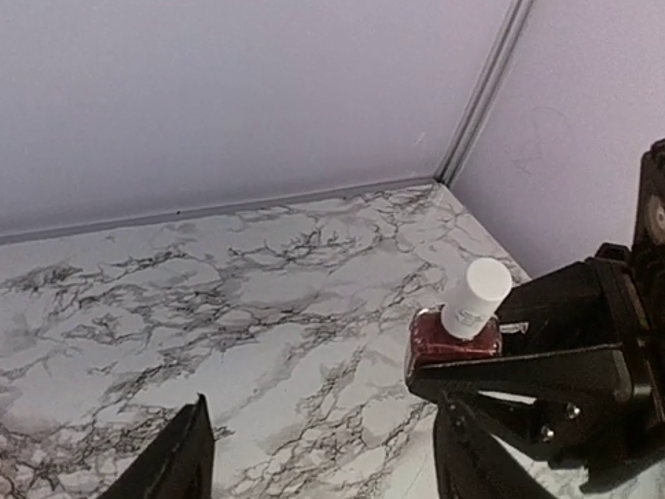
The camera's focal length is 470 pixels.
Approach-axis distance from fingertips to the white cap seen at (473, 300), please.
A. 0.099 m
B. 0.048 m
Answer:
B
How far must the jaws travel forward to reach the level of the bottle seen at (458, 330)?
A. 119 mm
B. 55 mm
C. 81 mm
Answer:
B
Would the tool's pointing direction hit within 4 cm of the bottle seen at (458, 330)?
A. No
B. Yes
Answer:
A
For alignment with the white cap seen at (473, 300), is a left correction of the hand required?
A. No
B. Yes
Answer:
A
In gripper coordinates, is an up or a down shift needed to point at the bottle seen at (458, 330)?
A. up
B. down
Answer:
B
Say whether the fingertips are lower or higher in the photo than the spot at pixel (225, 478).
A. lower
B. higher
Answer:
B
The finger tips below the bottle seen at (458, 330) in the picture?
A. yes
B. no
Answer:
A
